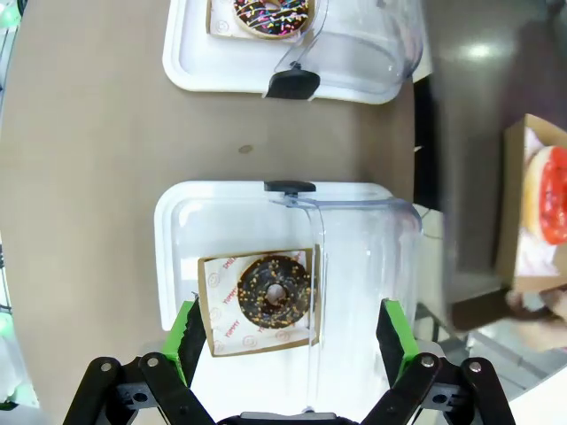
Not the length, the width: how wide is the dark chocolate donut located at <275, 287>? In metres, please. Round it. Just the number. 0.09
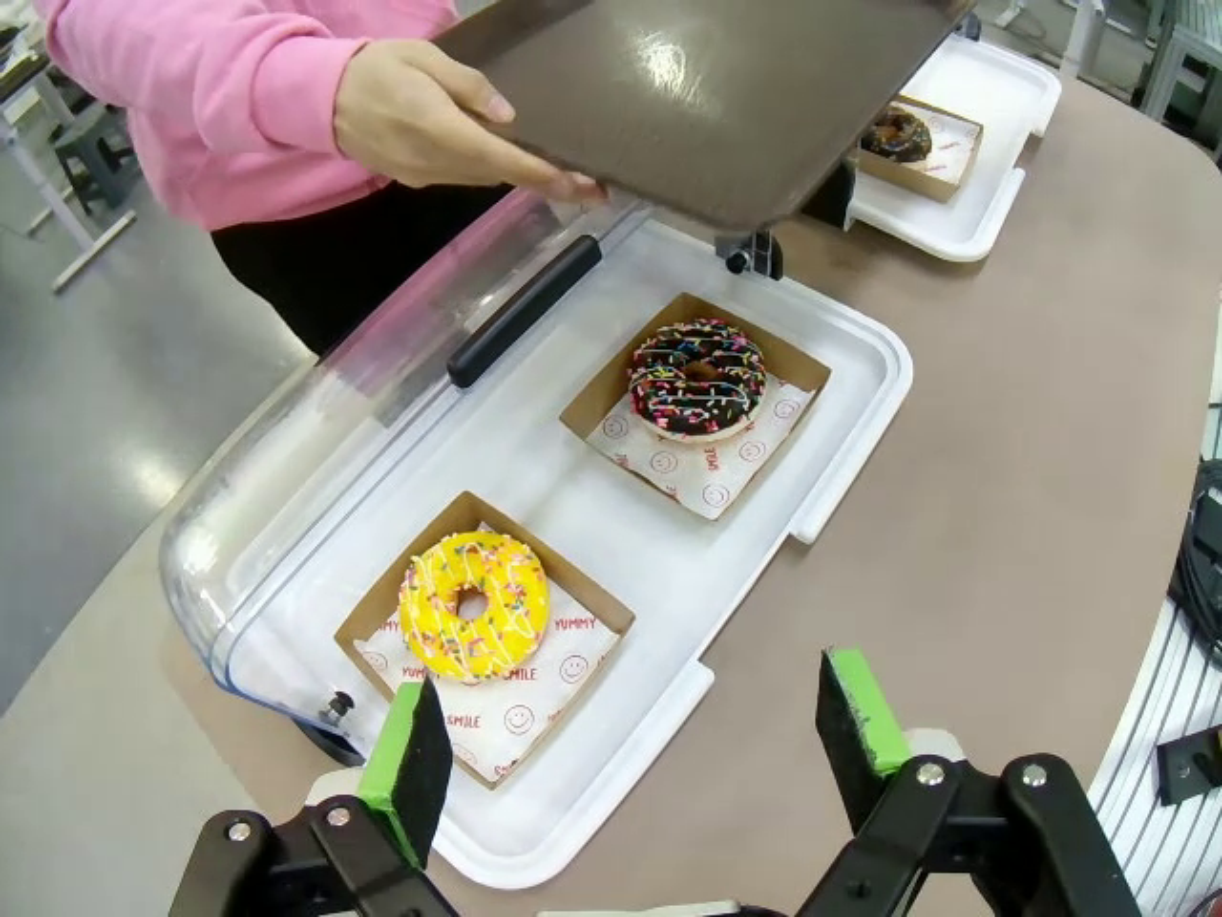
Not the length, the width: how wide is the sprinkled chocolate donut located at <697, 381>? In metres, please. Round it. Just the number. 0.09
